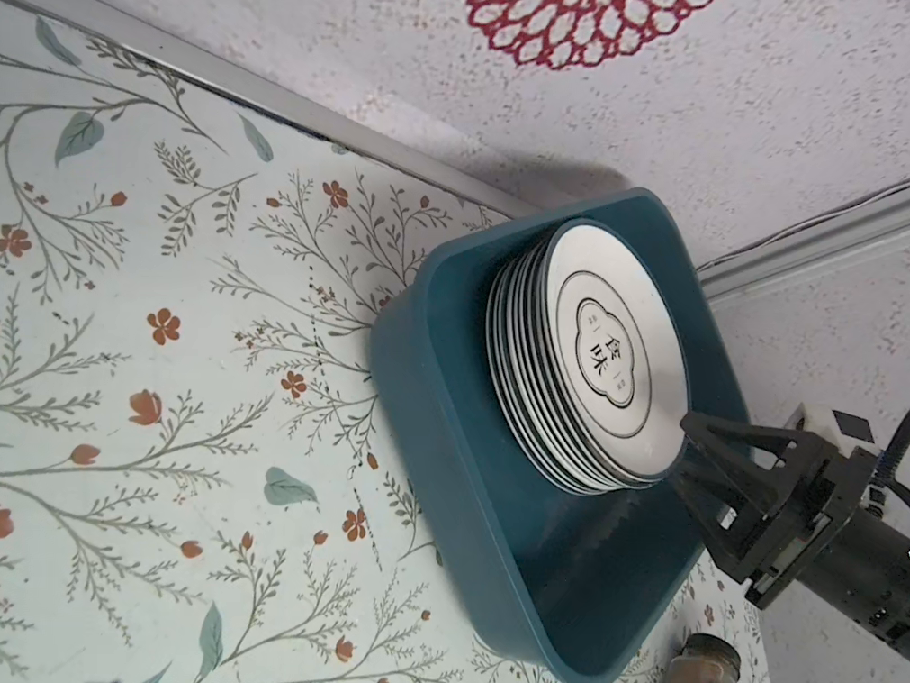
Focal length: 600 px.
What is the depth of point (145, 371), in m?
0.288
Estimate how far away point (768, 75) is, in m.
0.449
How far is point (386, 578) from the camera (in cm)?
34.5
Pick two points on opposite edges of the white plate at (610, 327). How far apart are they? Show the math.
True size ≈ 18.5 cm
Edges: (574, 222), (658, 475)
Apparent size = sqrt((658 - 574)^2 + (475 - 222)^2) = 267 px
